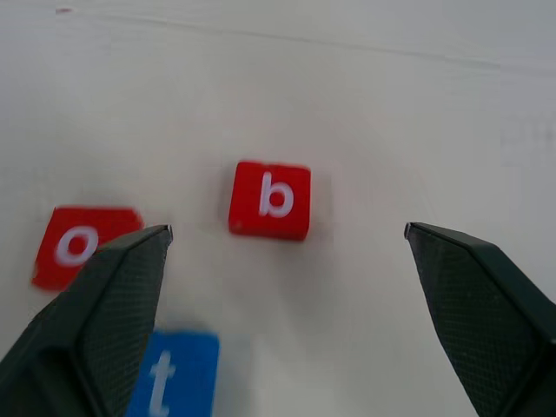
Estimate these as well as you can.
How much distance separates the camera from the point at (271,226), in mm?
137 mm or so.

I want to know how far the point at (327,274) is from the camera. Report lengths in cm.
The camera is 13.7 cm from the point at (327,274).

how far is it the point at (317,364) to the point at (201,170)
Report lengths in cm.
I'd say 9.6 cm.

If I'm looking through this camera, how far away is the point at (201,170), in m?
0.160 m from the camera.

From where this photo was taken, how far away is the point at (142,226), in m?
Roughly 0.145 m.

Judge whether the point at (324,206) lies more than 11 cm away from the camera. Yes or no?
Yes

